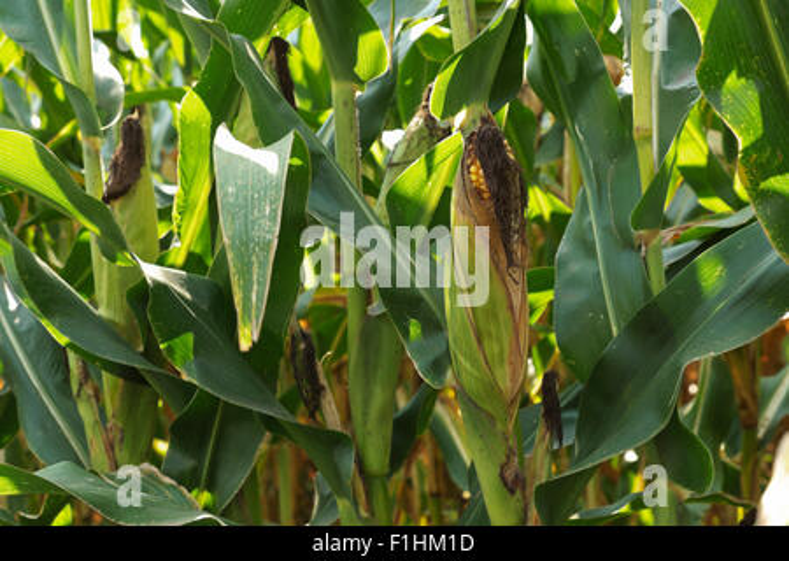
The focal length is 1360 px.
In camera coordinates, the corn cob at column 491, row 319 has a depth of 107.9 centimetres.
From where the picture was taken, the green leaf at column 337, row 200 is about 115.6 centimetres away.
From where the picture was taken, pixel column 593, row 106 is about 120.9 centimetres away.
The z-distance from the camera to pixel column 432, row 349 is 115.4 centimetres.
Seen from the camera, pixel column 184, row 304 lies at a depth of 116.7 centimetres.
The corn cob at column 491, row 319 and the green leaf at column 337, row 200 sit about 17.7 centimetres from each other.
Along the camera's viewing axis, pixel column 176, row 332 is 115.6 centimetres out.
